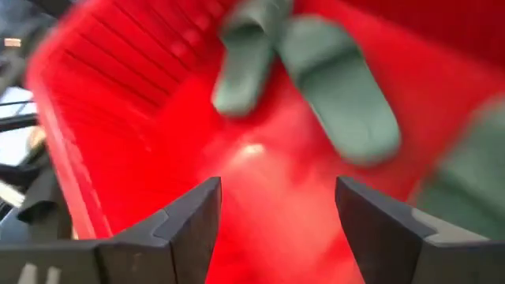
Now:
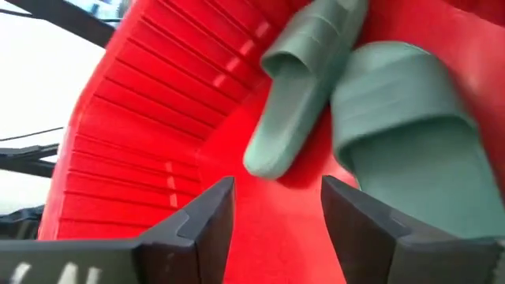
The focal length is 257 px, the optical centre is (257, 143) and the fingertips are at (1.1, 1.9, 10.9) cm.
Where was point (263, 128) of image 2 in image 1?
[226, 80]
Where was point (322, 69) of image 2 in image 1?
[271, 33]
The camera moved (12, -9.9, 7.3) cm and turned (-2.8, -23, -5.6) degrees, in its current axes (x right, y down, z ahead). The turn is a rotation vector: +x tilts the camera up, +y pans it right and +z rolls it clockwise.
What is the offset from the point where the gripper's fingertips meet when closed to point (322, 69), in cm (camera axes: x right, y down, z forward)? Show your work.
In image 1: (271, 33)
Lens distortion: small
Without the rotation = (271, 33) rotated by (2.8, 23, 5.6) degrees = (398, 11)
Shift in x = 398 - 322 = 76 px
Pixels from centre = 398 - 257 = 141 px
Depth = (focal length * move right - pixels from centre * move ahead) / shift = (257 * 12 - 141 * 7.3) / 76 = (3084 - 1029.3) / 76 = 2054.7 / 76 = 27.0 cm
Right of the camera = (x - centre x) * depth / focal length = (322 - 257) * 27.0 / 257 = 6.8 cm
Down from the camera = (y - centre y) * depth / focal length = (69 - 143) * 27.0 / 257 = -7.8 cm
Offset = (right, down, depth) - fingertips = (6.8, -7.8, 27.0) - (1.1, 1.9, 10.9) = (5.7, -9.7, 16.1) cm
Between the fingers? no
